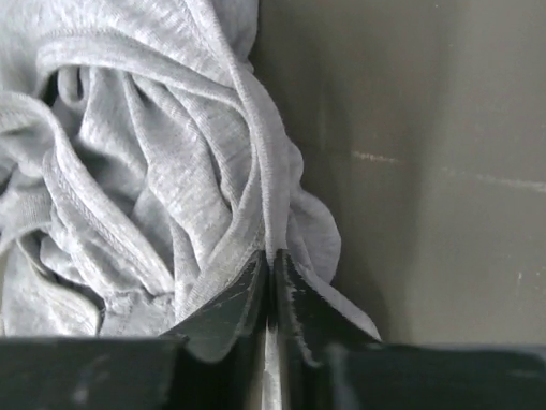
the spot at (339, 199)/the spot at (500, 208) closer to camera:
spot at (500, 208)
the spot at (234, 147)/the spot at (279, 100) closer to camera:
spot at (234, 147)
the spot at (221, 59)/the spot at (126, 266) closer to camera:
spot at (221, 59)
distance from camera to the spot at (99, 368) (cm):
3
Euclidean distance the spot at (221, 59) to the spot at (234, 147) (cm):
3
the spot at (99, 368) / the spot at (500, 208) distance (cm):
16
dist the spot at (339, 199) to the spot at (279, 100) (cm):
5
